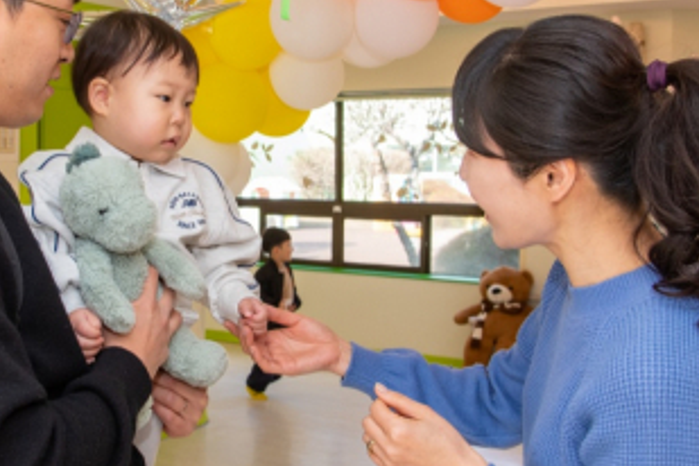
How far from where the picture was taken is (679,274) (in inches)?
47.1

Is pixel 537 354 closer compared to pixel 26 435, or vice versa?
pixel 26 435

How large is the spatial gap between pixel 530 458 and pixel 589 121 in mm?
443

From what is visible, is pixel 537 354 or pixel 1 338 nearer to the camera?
pixel 1 338

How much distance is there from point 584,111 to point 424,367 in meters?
0.63

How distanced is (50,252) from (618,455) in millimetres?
802

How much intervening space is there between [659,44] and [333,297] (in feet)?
10.1

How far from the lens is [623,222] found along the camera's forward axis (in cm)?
128

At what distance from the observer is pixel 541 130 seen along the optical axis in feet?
3.98

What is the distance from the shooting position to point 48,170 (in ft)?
4.89

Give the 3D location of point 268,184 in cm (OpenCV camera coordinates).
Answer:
(-73, -44, 869)

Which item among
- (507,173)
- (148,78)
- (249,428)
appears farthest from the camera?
(249,428)

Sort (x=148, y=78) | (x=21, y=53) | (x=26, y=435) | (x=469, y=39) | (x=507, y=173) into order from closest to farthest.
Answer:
1. (x=26, y=435)
2. (x=21, y=53)
3. (x=507, y=173)
4. (x=148, y=78)
5. (x=469, y=39)

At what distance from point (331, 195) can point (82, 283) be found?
7086 millimetres

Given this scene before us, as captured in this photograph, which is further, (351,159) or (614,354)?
(351,159)

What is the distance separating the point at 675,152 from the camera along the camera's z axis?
1.20 m

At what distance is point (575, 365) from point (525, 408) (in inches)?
9.9

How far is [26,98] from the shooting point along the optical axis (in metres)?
1.11

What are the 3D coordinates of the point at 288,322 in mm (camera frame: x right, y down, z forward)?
(-108, 155, 1696)

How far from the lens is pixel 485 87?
1267mm

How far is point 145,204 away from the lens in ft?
4.51

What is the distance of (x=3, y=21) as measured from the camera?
1.05m

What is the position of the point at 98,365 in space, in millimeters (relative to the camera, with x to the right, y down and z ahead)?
(-277, 147, 1052)
